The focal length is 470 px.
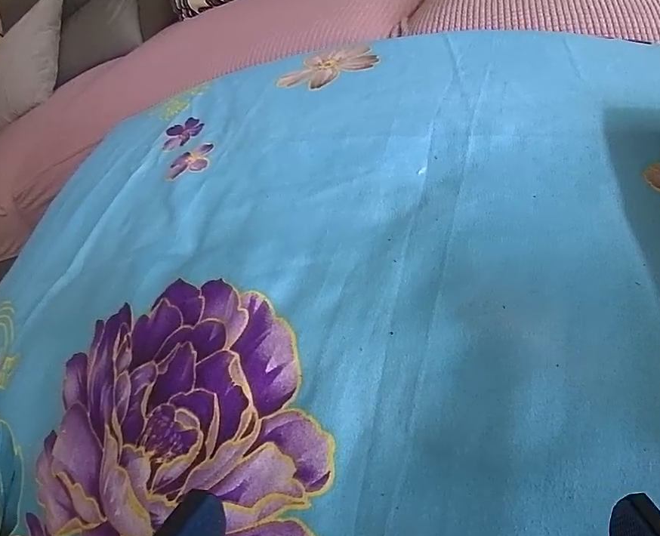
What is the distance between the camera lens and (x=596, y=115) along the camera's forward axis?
236 millimetres

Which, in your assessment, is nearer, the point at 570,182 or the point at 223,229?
the point at 570,182

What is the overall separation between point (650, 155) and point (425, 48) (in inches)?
8.27

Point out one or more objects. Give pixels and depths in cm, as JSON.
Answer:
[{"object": "blue floral cloth", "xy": [406, 279], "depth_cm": 19.7}]

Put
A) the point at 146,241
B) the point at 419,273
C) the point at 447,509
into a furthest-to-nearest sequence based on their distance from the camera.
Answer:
the point at 146,241 > the point at 419,273 > the point at 447,509

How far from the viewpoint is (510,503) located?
12.1cm

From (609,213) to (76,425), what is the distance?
284 mm

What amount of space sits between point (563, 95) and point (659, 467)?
0.23 meters

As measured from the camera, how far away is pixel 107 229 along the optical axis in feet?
1.07

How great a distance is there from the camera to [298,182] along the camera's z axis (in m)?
0.27

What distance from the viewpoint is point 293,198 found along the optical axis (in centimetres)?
26.5

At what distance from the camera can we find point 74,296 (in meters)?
0.28

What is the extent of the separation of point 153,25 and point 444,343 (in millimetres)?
1239

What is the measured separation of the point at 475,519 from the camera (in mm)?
122

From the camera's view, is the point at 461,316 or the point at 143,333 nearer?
the point at 461,316

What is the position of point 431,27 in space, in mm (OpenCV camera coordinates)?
(95, -264, 445)

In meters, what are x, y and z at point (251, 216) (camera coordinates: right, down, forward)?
(-0.046, -0.031, 0.267)

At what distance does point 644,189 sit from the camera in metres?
0.19
